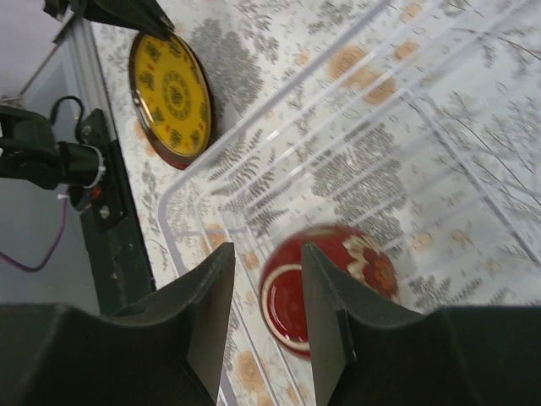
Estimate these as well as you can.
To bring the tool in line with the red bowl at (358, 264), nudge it right.
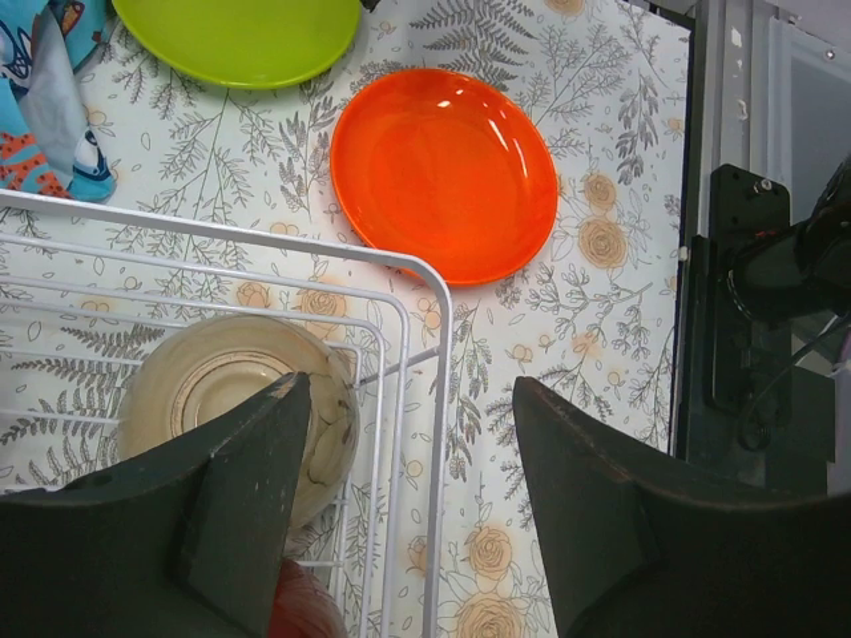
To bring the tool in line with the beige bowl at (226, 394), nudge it left.
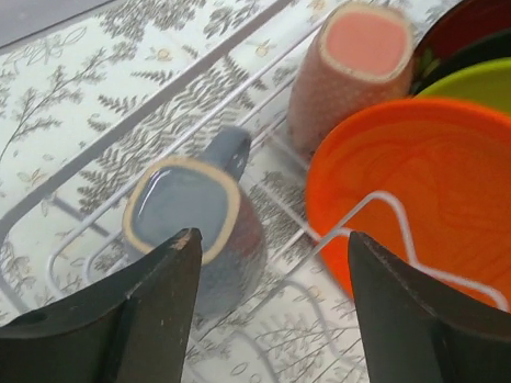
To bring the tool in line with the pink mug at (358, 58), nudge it right.
